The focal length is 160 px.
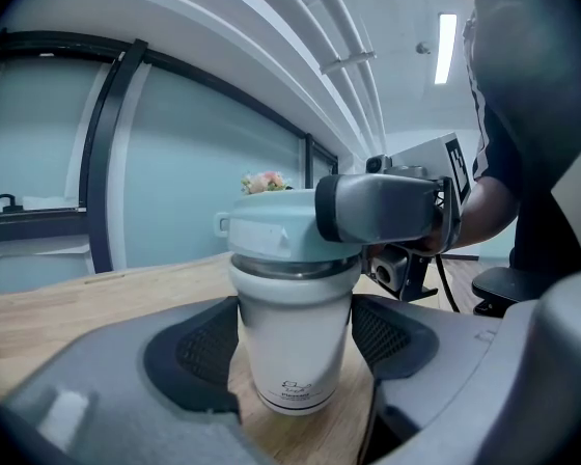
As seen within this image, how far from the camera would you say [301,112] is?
115.4 centimetres

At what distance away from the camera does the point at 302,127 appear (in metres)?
1.42

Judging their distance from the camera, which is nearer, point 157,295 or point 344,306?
point 344,306

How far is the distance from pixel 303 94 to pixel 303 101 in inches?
2.56

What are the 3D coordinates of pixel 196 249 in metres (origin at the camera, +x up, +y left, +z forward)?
(-0.104, 0.548, 0.840)

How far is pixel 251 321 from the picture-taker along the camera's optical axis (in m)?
0.08

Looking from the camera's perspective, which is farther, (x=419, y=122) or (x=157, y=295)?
(x=419, y=122)

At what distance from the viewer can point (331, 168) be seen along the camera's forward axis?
234.3cm

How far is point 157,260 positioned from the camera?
0.66 meters

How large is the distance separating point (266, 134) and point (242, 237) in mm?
1411

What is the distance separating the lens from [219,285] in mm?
342

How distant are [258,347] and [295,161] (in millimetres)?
1693

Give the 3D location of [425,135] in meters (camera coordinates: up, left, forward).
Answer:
(1.807, -2.559, 2.067)

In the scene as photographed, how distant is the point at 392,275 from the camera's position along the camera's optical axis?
0.379ft

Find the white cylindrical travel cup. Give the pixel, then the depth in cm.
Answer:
(293, 364), 7.4 cm

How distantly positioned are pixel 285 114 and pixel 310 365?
5.240 feet

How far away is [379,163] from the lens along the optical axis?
0.508 feet

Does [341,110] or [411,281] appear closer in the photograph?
[411,281]
